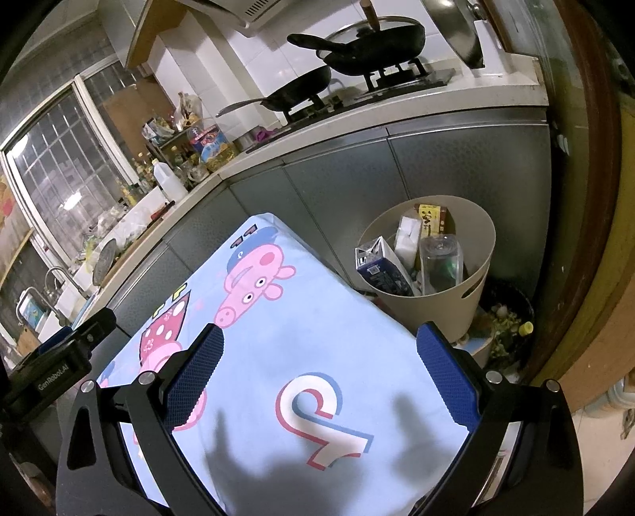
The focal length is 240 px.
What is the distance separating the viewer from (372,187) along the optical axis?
62.6 centimetres

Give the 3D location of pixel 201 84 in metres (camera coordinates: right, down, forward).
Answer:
(-0.686, -1.018, 1.022)

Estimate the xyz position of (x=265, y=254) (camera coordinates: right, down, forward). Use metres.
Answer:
(-0.100, -0.010, 0.445)

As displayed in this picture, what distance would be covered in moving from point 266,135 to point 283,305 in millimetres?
1003

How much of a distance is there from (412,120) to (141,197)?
1.461m

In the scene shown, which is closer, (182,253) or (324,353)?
(324,353)

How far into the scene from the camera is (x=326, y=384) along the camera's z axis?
0.740 feet

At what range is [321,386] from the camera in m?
0.226

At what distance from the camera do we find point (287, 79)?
1000 millimetres

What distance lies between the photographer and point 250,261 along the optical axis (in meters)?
0.457

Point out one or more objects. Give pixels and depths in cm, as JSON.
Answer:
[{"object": "filled trash bin", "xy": [474, 289], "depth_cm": 27.0}]

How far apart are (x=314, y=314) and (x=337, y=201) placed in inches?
20.26

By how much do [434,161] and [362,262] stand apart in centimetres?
32.8

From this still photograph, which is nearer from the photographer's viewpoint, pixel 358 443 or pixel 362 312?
pixel 358 443

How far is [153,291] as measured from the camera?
31.33 inches

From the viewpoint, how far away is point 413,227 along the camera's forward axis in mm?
343

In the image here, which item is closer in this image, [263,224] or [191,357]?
[191,357]

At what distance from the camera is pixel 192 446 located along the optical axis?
0.712 ft
